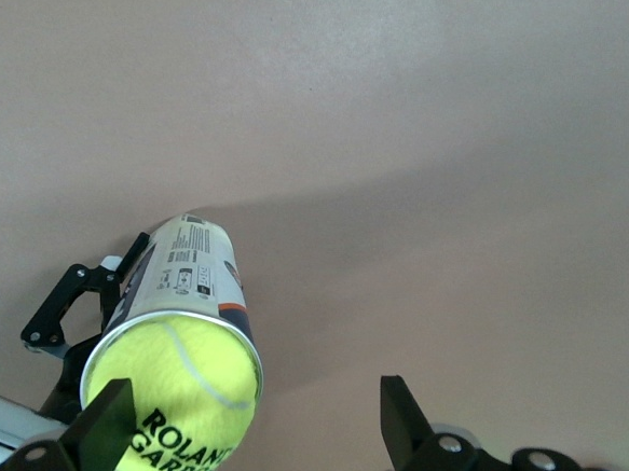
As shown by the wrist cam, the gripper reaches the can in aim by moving up.
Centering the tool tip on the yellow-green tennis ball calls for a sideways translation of 25 millimeters left.
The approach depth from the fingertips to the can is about 43 millimeters.
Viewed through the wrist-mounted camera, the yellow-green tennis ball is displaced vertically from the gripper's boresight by 7 millimeters up.
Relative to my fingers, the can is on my left.
